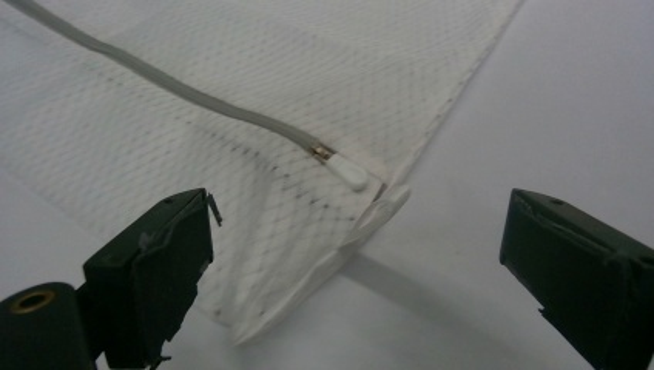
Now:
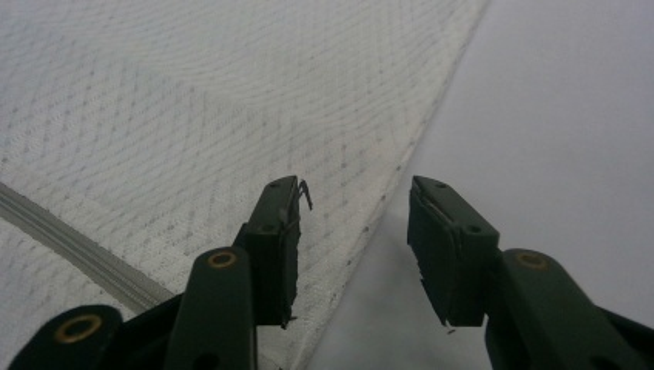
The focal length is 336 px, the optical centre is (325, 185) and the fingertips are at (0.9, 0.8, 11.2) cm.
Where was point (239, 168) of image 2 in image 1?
[346, 80]
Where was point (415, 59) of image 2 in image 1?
[473, 23]
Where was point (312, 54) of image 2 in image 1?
[395, 20]
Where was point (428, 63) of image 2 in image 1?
[482, 26]
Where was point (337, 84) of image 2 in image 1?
[414, 38]
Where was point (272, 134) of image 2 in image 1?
[371, 62]
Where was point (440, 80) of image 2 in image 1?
[491, 36]
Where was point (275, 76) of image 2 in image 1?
[369, 32]
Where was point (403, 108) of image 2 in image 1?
[464, 50]
